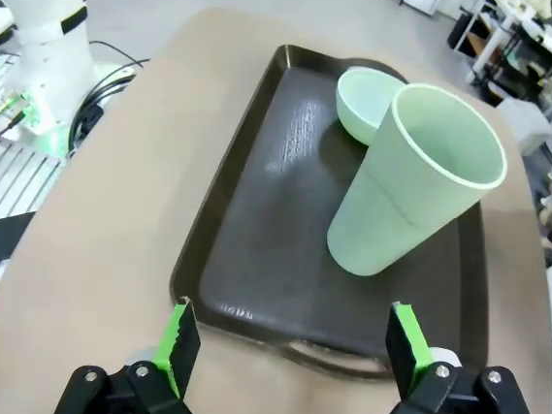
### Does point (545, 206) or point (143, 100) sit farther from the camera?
Point (545, 206)

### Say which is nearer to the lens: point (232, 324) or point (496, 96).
Point (232, 324)

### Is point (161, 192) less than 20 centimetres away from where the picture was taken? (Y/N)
N

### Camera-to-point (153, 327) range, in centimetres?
25.7 centimetres

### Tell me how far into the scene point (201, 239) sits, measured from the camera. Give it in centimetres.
28.6 centimetres

